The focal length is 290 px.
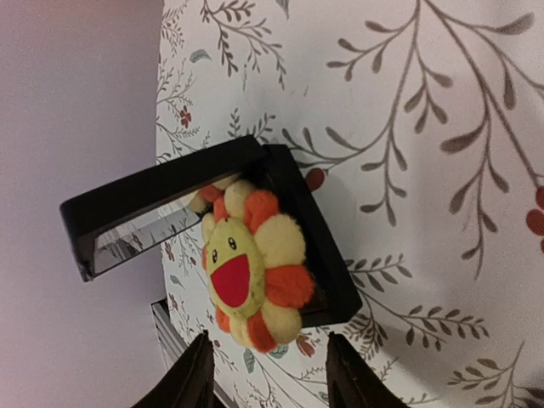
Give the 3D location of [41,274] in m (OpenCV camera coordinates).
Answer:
(-0.243, 0.079, 0.235)

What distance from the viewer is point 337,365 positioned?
77mm

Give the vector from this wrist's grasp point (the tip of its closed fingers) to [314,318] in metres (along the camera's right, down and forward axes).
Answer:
(0.017, -0.007, 0.009)

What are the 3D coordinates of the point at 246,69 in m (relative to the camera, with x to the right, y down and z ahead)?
(-0.010, -0.057, 0.118)

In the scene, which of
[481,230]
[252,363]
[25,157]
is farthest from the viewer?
[25,157]

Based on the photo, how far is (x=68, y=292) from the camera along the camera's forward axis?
0.870 feet

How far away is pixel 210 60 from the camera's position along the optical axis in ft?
0.450

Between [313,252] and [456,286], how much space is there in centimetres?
4.8

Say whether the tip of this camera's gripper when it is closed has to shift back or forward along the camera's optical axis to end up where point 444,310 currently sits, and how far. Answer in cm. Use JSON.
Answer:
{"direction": "back", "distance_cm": 2.1}

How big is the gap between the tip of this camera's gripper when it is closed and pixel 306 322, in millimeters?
20

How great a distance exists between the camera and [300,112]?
10.1 centimetres

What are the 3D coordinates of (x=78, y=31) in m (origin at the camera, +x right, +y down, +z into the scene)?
(-0.165, -0.146, 0.184)

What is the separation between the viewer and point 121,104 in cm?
24.0

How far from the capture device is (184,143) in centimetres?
17.6

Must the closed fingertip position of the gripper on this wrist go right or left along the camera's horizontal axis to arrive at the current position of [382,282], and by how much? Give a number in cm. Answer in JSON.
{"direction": "right", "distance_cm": 3.7}

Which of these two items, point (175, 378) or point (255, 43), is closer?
point (175, 378)

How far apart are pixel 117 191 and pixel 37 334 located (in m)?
0.341

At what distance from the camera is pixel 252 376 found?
0.582 ft

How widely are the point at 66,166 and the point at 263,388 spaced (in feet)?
0.822

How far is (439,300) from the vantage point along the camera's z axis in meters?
0.073

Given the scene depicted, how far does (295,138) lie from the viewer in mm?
106

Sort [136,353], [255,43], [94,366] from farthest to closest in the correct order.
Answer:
1. [136,353]
2. [94,366]
3. [255,43]

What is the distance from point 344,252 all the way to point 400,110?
0.170ft

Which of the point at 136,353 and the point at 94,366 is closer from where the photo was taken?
the point at 94,366

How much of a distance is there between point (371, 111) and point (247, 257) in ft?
0.192

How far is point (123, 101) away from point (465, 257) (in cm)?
28.2
